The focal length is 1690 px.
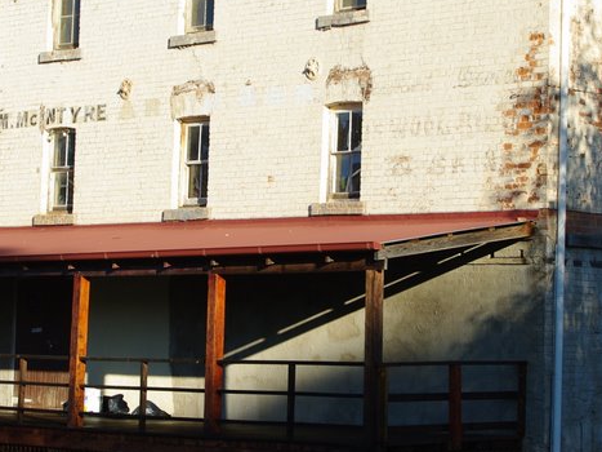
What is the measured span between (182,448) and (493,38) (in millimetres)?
6152

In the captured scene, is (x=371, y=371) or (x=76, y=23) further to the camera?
(x=76, y=23)

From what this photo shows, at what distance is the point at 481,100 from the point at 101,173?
6953mm

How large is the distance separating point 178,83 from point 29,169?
336 centimetres

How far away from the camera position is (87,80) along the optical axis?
83.3 ft

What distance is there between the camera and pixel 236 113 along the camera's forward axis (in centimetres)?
2331

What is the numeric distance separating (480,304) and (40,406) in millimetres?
8923

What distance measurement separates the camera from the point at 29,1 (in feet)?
86.6

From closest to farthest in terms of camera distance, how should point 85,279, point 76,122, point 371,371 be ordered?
point 371,371 → point 85,279 → point 76,122

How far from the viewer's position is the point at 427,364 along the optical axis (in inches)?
736

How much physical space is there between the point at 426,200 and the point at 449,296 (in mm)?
1335

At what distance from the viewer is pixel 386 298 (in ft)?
68.5

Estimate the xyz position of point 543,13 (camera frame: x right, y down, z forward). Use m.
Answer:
(2.86, -2.50, 19.97)

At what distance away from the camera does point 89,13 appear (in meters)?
25.5

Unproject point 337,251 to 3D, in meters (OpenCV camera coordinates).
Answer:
(0.38, 0.27, 18.03)

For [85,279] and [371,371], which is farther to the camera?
[85,279]

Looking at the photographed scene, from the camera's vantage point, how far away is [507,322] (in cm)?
1984

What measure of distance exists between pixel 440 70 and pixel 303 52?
93.5 inches

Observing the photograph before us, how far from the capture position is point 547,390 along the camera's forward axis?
19480 mm

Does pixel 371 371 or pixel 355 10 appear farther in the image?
pixel 355 10

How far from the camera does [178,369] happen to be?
77.5 ft

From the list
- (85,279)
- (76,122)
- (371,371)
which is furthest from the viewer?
(76,122)

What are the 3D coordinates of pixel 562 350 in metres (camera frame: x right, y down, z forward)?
(3.00, 1.43, 19.49)
